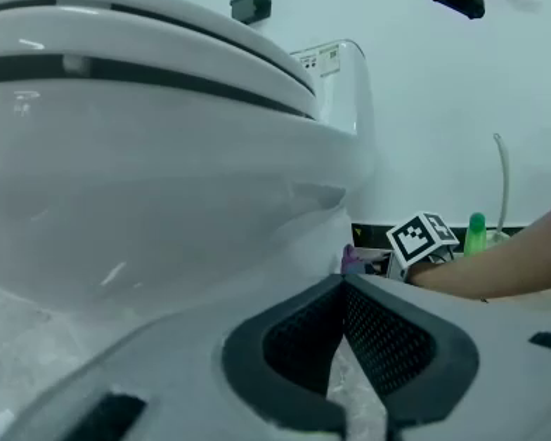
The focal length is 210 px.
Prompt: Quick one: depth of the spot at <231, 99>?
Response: 13 cm

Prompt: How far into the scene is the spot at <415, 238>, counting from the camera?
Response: 26 cm

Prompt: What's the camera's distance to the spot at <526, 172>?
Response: 36 cm

